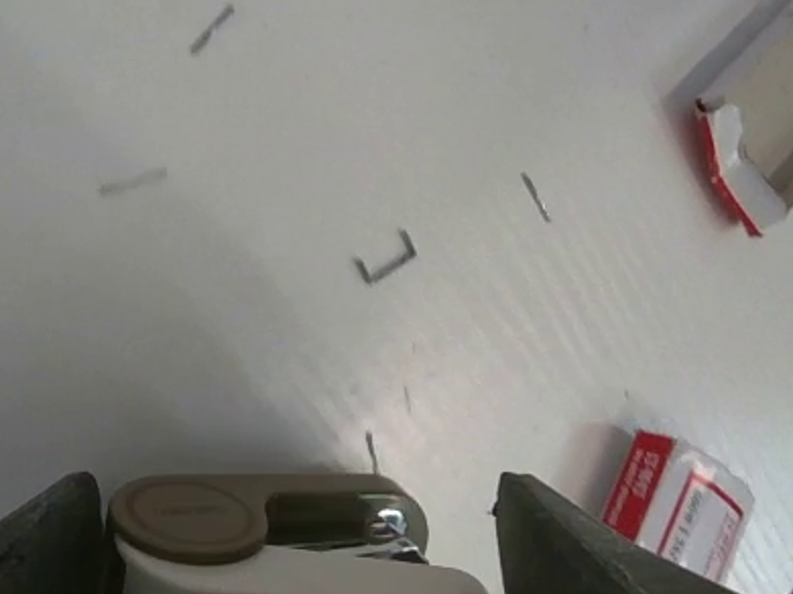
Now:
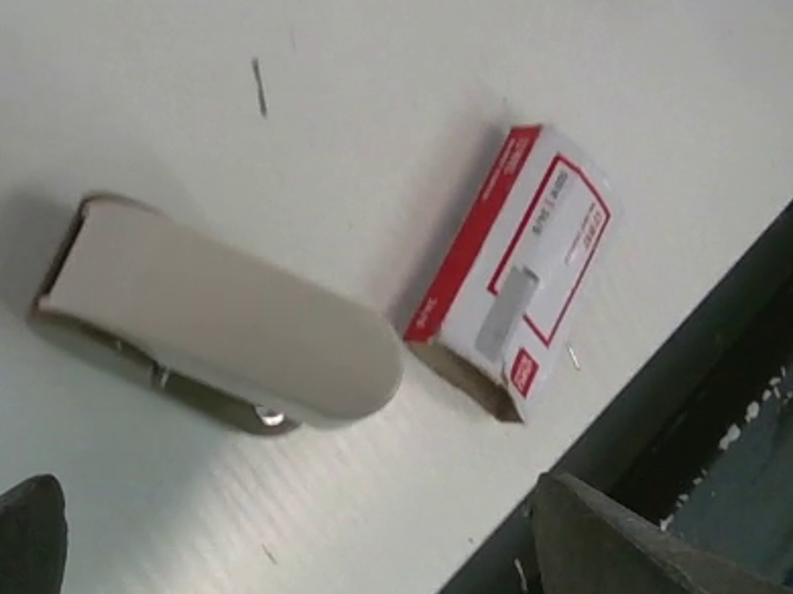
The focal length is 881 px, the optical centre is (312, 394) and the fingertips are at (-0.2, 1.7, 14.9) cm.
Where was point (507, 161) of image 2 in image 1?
[635, 479]
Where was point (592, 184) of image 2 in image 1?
[726, 493]
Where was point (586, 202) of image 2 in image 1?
[720, 515]
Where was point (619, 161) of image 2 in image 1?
[749, 442]
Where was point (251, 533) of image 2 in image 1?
out of view
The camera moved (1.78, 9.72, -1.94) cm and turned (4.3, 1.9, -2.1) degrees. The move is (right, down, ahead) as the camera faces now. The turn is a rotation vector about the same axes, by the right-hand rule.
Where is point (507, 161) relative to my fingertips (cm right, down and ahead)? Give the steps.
In image 1: (635, 479)
Lens distortion: small
Without the rotation = (635, 479) rotated by (-4.3, -1.9, 2.1) degrees = (601, 556)
Disparity in y = 556 − 161 = 395 px
Pixels from centre = 556 − 394 = 162 px
Depth = (focal length × move down − pixels from centre × move ahead) / disparity = (881 × 9.72 − 162 × (-1.94)) / 395 = (8563.32 − (-314.28)) / 395 = 8877.6 / 395 = 22.5 cm
Right of the camera = (x − centre x) × depth / focal length = (507 − 312) × 22.5 / 881 = 5.0 cm
Down from the camera = (y − centre y) × depth / focal length = (161 − 394) × 22.5 / 881 = -6.0 cm
From the fingertips = (right, down, depth) − fingertips = (5.0, -6.0, 22.5) − (-0.2, 1.7, 14.9) = (5.2, -7.7, 7.6) cm
If I closed now, would that point be between the fingertips? no
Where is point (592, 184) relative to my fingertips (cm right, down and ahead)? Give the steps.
In image 1: (726, 493)
Lens distortion: small
Without the rotation = (726, 493) rotated by (-4.3, -1.9, 2.1) degrees = (690, 573)
Disparity in y = 573 − 184 = 389 px
Pixels from centre = 573 − 394 = 179 px
Depth = (focal length × move down − pixels from centre × move ahead) / disparity = (881 × 9.72 − 179 × (-1.94)) / 389 = (8563.32 − (-347.26)) / 389 = 8910.58 / 389 = 22.9 cm
Right of the camera = (x − centre x) × depth / focal length = (592 − 312) × 22.9 / 881 = 7.3 cm
Down from the camera = (y − centre y) × depth / focal length = (184 − 394) × 22.9 / 881 = -5.5 cm
From the fingertips = (right, down, depth) − fingertips = (7.3, -5.5, 22.9) − (-0.2, 1.7, 14.9) = (7.5, -7.2, 8.0) cm
If I closed now, would that point be between the fingertips? no
